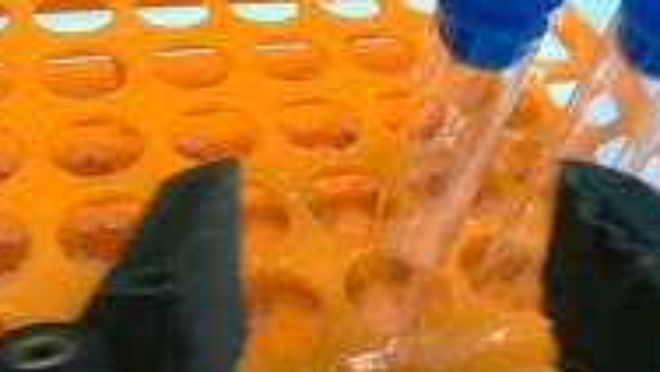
**Question:** what is distance of pixel (261, 128) to the camera
Use a full sentence.
**Answer:** Pixel (261, 128) appears at a camera distance of 15.7 cm.

**Question:** I'm trying to figure out if pixel (293, 152) or pixel (517, 78) is closer to the camera. Which? Use a full sentence.
**Answer:** Of pixel (517, 78) and pixel (293, 152), the one nearer the lens is pixel (517, 78).

**Question:** Is pixel (173, 75) further away from the camera than pixel (152, 300)? True or false?
**Answer:** True

